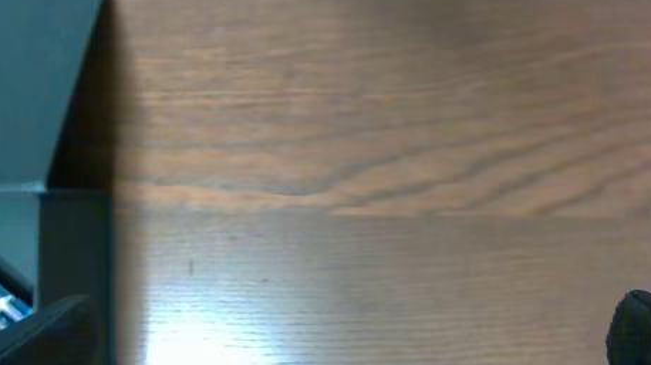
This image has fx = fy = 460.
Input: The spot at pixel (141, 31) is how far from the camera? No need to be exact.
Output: around 33 centimetres
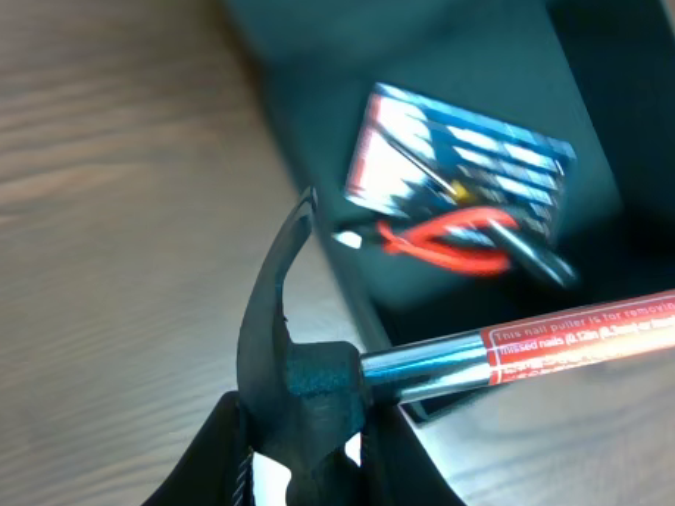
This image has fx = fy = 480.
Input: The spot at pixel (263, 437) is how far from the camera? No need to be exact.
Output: around 8 centimetres
